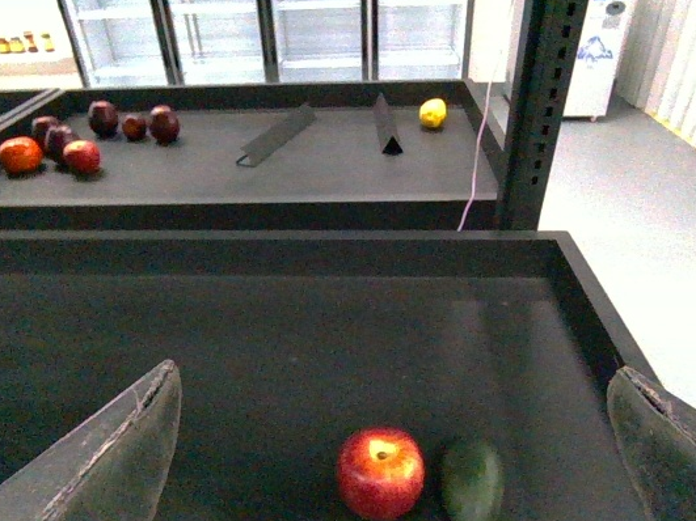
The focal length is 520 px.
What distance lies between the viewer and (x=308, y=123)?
4.478ft

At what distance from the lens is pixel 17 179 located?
113.5cm

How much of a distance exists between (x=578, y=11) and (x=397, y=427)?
20.52 inches

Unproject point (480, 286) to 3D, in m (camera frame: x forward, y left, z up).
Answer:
(0.790, -0.201, -0.039)

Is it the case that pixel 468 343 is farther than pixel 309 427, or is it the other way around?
pixel 468 343

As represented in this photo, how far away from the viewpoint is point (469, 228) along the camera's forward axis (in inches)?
34.49

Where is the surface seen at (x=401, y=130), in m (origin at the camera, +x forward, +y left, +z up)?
(1.312, -0.135, 0.326)

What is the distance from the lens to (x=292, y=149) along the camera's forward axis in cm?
122.5

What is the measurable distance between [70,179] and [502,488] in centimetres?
105.2

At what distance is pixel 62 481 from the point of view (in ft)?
0.221

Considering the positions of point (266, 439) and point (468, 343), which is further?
point (468, 343)

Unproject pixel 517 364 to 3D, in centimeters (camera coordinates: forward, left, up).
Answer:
(65.0, -21.2, -13.1)

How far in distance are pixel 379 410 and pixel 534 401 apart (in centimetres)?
17.9

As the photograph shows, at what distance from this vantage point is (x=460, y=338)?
2.272 feet

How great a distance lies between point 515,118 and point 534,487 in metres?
0.472

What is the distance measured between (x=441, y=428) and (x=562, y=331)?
0.820 ft

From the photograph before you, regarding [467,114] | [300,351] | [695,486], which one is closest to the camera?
[695,486]

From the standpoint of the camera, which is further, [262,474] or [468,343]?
[468,343]

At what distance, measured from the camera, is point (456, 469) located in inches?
19.00

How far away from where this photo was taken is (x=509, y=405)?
592 millimetres

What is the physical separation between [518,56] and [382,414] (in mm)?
491

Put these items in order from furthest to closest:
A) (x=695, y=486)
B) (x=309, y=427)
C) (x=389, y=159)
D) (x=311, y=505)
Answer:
(x=389, y=159) → (x=309, y=427) → (x=311, y=505) → (x=695, y=486)

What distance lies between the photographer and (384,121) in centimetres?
127.9
